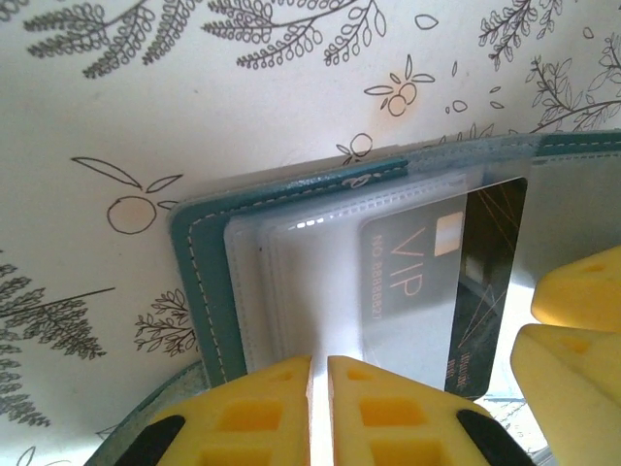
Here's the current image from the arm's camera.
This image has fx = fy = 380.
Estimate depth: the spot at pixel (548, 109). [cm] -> About 11.5 centimetres from the camera.
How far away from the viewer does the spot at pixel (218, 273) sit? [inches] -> It's roughly 3.2 inches from the lens.
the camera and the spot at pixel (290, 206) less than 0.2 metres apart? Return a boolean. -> true
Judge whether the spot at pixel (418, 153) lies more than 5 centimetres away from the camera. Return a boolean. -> true
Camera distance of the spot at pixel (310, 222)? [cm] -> Approximately 8.0 centimetres.
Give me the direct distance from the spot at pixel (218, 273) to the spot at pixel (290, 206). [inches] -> About 0.8 inches, straight-line.
